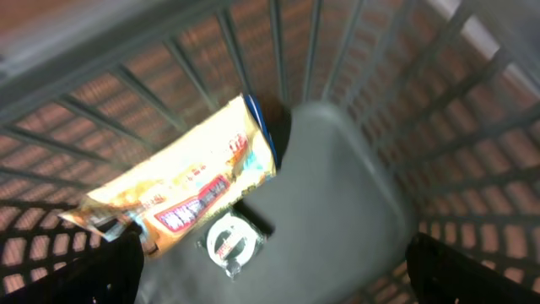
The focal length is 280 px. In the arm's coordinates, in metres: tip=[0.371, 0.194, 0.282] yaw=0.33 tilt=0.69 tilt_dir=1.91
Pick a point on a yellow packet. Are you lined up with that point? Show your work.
Yellow packet: at (176, 190)
Where the gripper would land, going straight down: (272, 227)
Error right in the picture ~ -0.097 m
Error up in the picture ~ 0.037 m
Picture right, in the arm's axes = (cos(yaw), sin(yaw)) = (cos(0.33), sin(0.33)) = (0.946, 0.324)
Picture up, in the arm's axes = (-sin(yaw), cos(yaw)) = (-0.324, 0.946)
Move = error right * picture right + error up * picture up = -0.097 * (0.946, 0.324) + 0.037 * (-0.324, 0.946) = (-0.104, 0.004) m
Target = tip + move = (0.371, 0.194) + (-0.104, 0.004) = (0.267, 0.198) m
Length of the move = sqrt((-0.104)**2 + 0.004**2) = 0.104 m
Lined up (within 0.02 m)? 0.104 >= 0.02, so no
